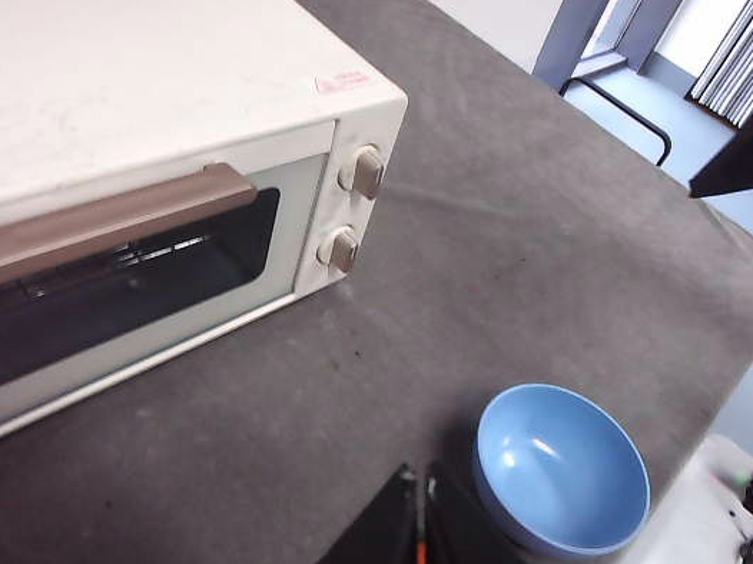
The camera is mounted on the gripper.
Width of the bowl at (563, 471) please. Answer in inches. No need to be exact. 5 inches
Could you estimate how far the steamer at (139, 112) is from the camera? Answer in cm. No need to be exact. 34 centimeters
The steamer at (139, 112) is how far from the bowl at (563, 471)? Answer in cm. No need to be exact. 39 centimeters
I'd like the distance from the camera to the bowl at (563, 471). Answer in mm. 523 millimeters
